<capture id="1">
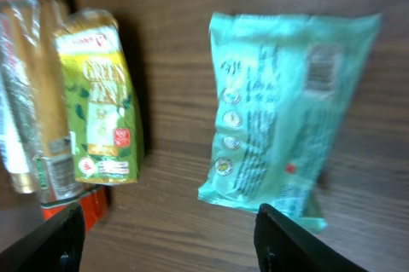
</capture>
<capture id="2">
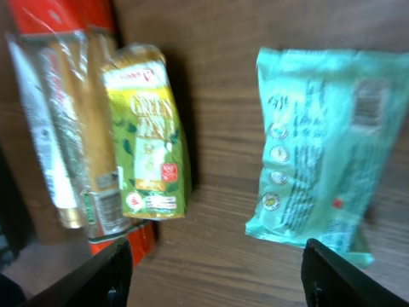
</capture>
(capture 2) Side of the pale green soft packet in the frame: right.
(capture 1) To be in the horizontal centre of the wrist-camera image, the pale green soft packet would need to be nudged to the left.
